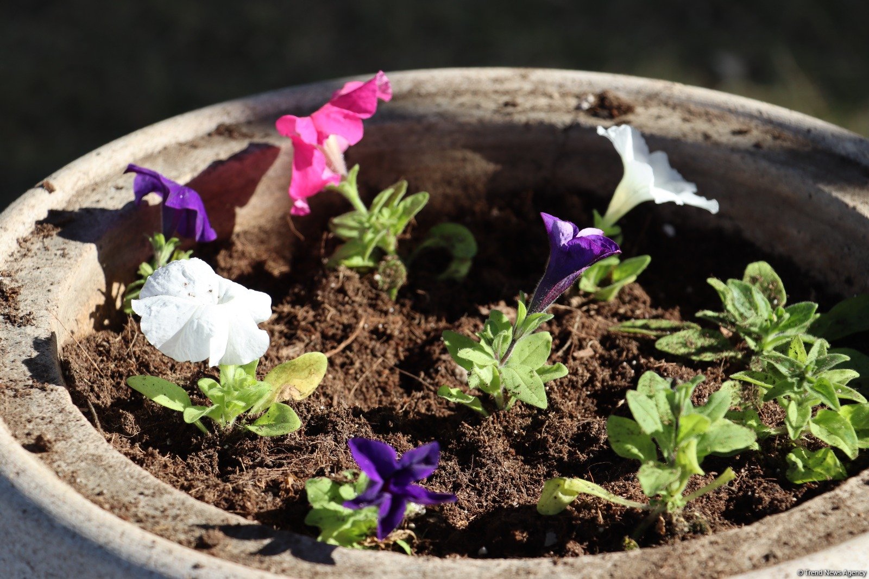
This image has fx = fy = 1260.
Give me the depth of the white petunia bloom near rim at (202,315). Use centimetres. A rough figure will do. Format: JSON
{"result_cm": 59}
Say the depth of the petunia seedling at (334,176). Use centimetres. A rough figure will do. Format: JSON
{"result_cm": 73}
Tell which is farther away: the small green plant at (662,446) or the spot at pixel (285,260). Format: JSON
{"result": "spot at pixel (285,260)"}
